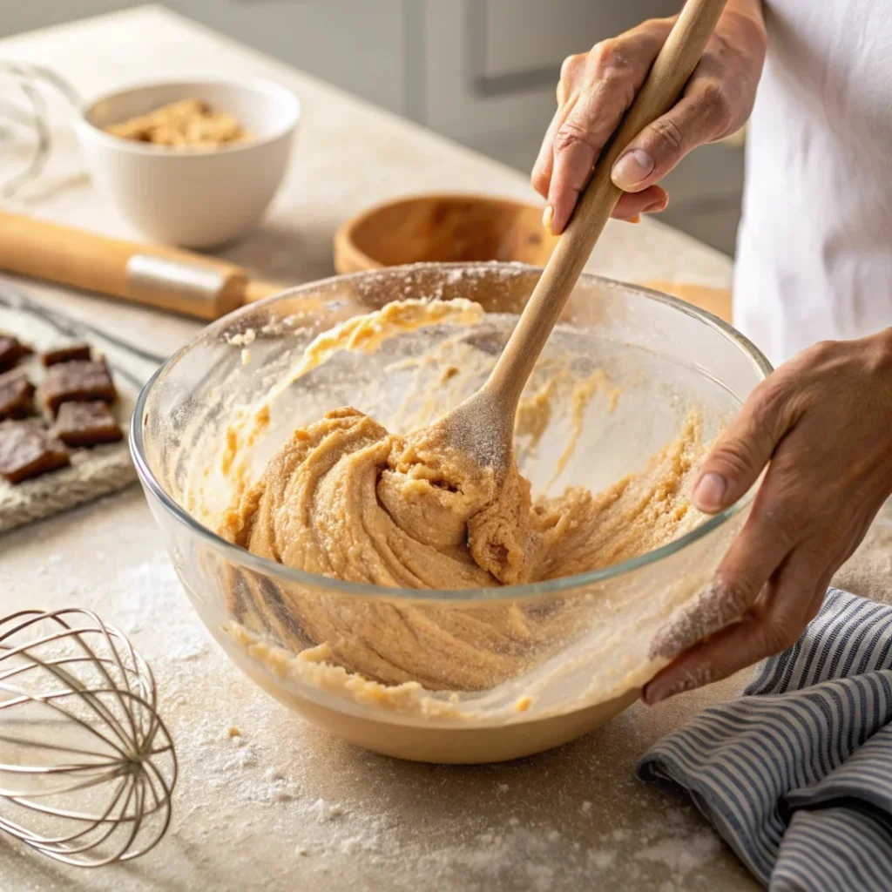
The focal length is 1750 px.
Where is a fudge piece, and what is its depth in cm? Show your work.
Position in the image: (77, 383)
Opposite edges: (40, 388), (111, 379)
Size in pixels = sqrt((111 - 40)**2 + (388 - 379)**2) = 72 px
Physical size ~ 3.8 cm
Depth = focal length * physical size / size in pixels = 1750 * 3.8 / 72 = 92.4 cm
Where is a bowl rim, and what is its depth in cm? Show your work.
Position in the image: (432, 596)
Opposite edges: (142, 480), (753, 489)
Size in pixels = sqrt((753 - 142)**2 + (489 - 480)**2) = 611 px
Physical size ~ 22.9 cm
Depth = focal length * physical size / size in pixels = 1750 * 22.9 / 611 = 65.6 cm
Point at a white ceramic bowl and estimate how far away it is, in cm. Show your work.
Position in the image: (189, 173)
Opposite edges: (91, 173), (289, 150)
Size in pixels = sqrt((289 - 91)**2 + (173 - 150)**2) = 199 px
Physical size ~ 12.3 cm
Depth = focal length * physical size / size in pixels = 1750 * 12.3 / 199 = 108.2 cm
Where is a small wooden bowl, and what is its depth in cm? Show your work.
Position in the image: (443, 232)
Opposite edges: (334, 239), (552, 235)
Size in pixels = sqrt((552 - 334)**2 + (239 - 235)**2) = 218 px
Physical size ~ 13.1 cm
Depth = focal length * physical size / size in pixels = 1750 * 13.1 / 218 = 105.2 cm
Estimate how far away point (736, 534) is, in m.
0.694
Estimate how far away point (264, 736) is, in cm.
73.9
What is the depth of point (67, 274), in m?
1.064
